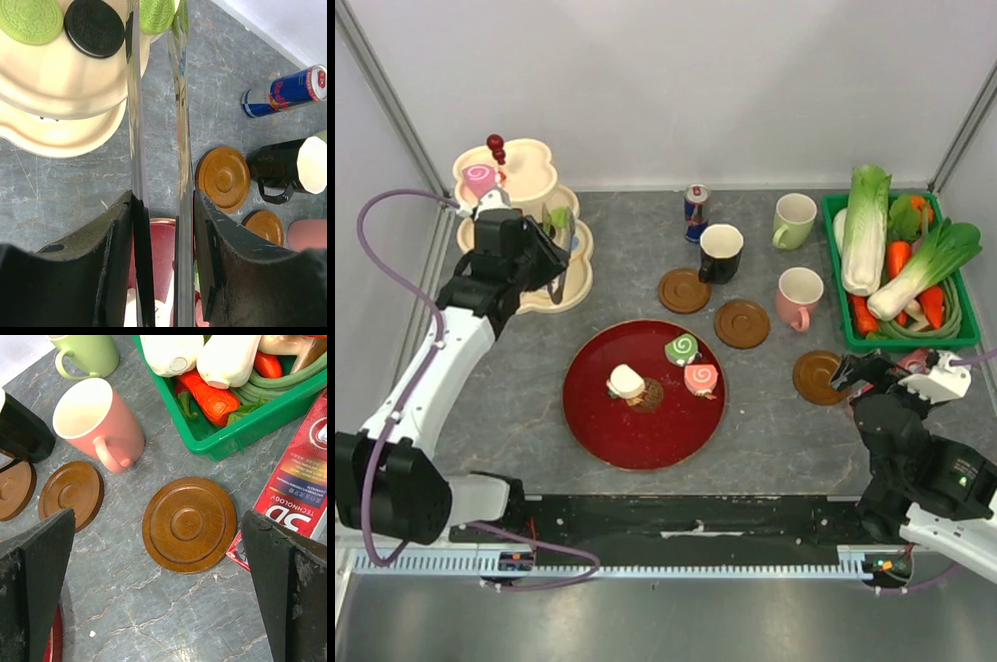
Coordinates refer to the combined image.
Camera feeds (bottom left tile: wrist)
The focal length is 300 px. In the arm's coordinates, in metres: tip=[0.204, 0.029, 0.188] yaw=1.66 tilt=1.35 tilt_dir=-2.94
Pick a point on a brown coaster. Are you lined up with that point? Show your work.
Brown coaster: pixel (186, 524)
Spot straight below the gripper: (234, 568)
Offset right in the image ≈ -0.047 m
Offset up in the image ≈ 0.050 m
Image right, in the arm's axes = (cos(yaw), sin(yaw)) = (cos(1.66), sin(1.66)) = (-0.089, 0.996)
Image up, in the arm's axes = (-sin(yaw), cos(yaw)) = (-0.996, -0.089)
Move = offset right × image right + offset up × image up = -0.047 × (-0.089, 0.996) + 0.050 × (-0.996, -0.089) = (-0.046, -0.051) m
Goal = tip + move = (0.204, 0.029) + (-0.046, -0.051) = (0.158, -0.022) m
Distance to move = √((-0.046)² + (-0.051)²) = 0.069 m
Lined up (within 0.02 m)? 0.069 ≥ 0.02, so no
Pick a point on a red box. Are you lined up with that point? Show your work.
Red box: pixel (320, 461)
Spot straight below the gripper: (234, 568)
Offset right in the image ≈ 0.095 m
Offset up in the image ≈ 0.080 m
Image right, in the arm's axes = (cos(yaw), sin(yaw)) = (cos(1.66), sin(1.66)) = (-0.089, 0.996)
Image up, in the arm's axes = (-sin(yaw), cos(yaw)) = (-0.996, -0.089)
Move = offset right × image right + offset up × image up = 0.095 × (-0.089, 0.996) + 0.080 × (-0.996, -0.089) = (-0.088, 0.087) m
Goal = tip + move = (0.204, 0.029) + (-0.088, 0.087) = (0.116, 0.116) m
Distance to move = √((-0.088)² + 0.087²) = 0.124 m
Lined up (within 0.02 m)? 0.124 ≥ 0.02, so no
